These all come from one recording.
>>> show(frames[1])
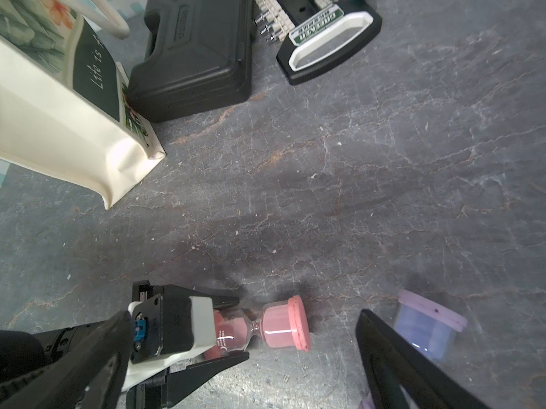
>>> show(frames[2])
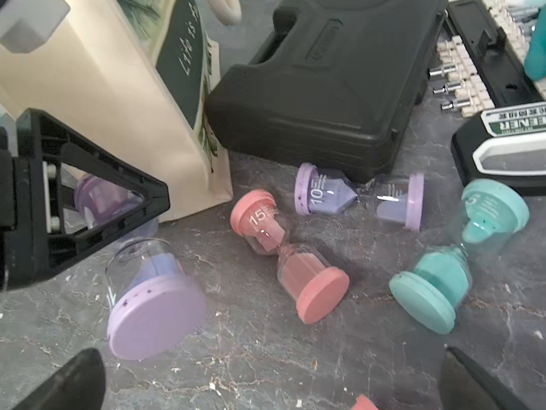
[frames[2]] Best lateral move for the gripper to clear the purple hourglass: right.
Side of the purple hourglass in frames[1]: right.
